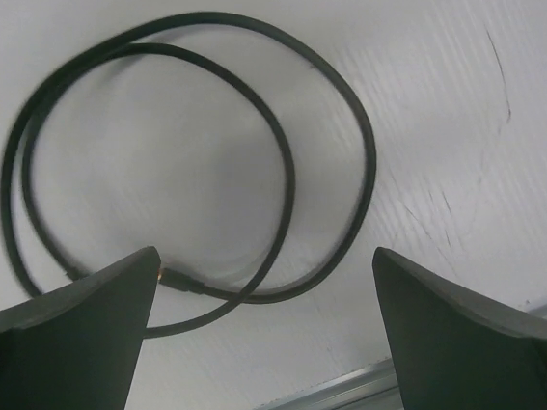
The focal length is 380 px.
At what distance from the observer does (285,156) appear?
213mm

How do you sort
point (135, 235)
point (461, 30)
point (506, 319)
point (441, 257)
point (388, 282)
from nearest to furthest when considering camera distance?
point (506, 319) < point (388, 282) < point (461, 30) < point (441, 257) < point (135, 235)

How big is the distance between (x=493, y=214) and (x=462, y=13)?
0.356 ft

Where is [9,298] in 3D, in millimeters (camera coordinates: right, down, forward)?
(-186, 66, 259)

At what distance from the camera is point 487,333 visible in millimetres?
72

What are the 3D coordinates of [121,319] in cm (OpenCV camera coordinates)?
(-4.6, 3.4, 11.2)

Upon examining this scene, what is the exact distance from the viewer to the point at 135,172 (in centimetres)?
23.1

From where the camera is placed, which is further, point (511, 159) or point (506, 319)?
point (511, 159)

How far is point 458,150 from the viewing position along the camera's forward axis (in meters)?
0.206

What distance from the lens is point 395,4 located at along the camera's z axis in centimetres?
19.5

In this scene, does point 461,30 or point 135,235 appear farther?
point 135,235

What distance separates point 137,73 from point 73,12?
50 mm

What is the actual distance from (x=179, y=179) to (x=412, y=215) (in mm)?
139

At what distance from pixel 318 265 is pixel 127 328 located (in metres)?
0.134

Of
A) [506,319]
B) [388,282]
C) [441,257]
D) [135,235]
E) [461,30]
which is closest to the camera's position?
[506,319]

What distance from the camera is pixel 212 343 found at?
0.836 feet

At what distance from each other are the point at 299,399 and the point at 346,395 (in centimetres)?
3.3

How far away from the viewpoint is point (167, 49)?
205mm

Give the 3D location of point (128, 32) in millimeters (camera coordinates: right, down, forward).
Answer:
(-79, -95, 206)

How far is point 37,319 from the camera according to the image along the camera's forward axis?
0.076 metres

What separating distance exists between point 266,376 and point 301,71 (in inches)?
7.83

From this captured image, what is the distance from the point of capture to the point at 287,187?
21.8 centimetres
